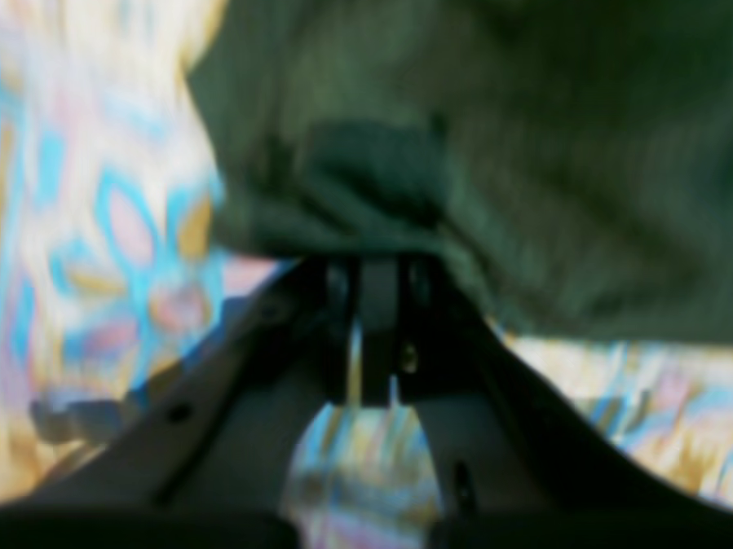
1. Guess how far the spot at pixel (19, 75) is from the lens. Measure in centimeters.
9.6 cm
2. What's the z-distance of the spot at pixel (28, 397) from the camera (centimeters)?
12.2 cm
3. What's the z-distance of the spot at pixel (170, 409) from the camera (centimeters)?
6.3 cm
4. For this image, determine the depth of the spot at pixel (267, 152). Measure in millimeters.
99 mm
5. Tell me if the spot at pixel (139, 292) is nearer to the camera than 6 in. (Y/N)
Y
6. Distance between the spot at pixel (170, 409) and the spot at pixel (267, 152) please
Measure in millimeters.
59 mm
